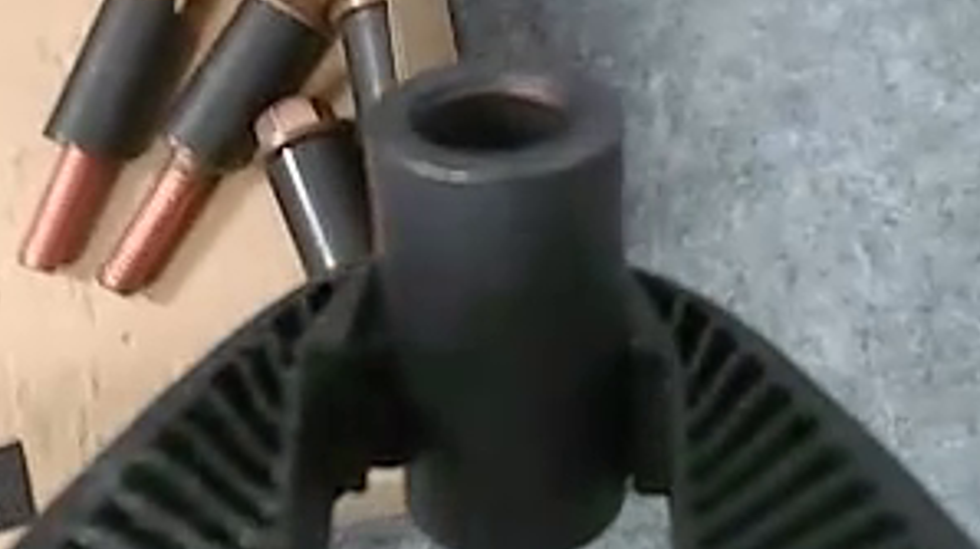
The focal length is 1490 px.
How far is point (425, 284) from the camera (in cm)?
11.7
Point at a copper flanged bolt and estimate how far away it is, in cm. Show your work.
Pixel: (129, 64)
Endpoints: (66, 85), (154, 120)
Size in pixels = √((154 - 66)² + (120 - 85)²) = 95 px
Physical size ≈ 1.9 cm
Distance = focal length · physical size / size in pixels = 1490 · 1.9 / 95 = 29.8 cm
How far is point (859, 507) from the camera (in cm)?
10.2
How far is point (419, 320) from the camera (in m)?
0.119
